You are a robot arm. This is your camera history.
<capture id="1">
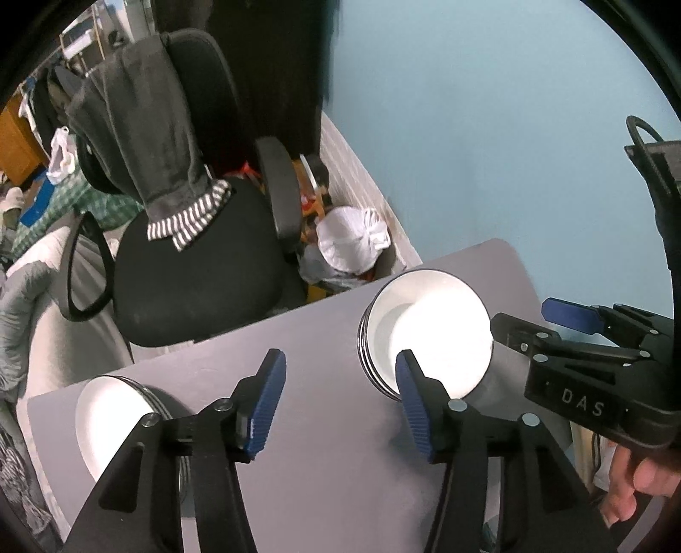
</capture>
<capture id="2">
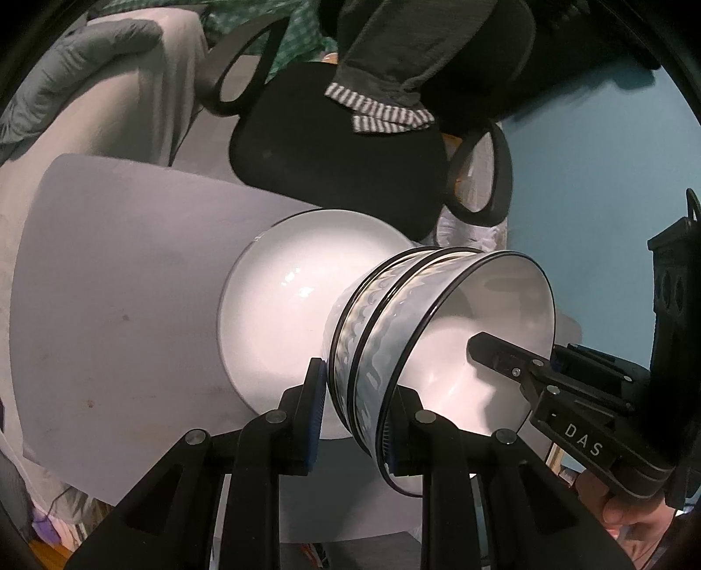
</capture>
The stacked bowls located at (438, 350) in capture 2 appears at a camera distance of 15 cm.
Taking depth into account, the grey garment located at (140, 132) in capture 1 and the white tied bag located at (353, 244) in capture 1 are 64 cm apart.
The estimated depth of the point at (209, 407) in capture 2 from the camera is 20 cm.
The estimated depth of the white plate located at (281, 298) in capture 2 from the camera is 20 cm.
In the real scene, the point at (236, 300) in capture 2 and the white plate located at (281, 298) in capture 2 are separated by 4 cm, point to point.
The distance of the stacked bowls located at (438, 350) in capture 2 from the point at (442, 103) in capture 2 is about 68 cm.
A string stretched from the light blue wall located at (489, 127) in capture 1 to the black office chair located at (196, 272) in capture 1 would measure 63 cm.
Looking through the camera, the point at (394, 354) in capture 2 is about 8 cm away.
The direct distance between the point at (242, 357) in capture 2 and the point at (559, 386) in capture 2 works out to 19 cm.
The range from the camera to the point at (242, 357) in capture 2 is 18 cm.
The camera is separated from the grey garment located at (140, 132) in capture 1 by 38 cm.
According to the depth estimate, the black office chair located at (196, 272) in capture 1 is 52 cm from the camera.
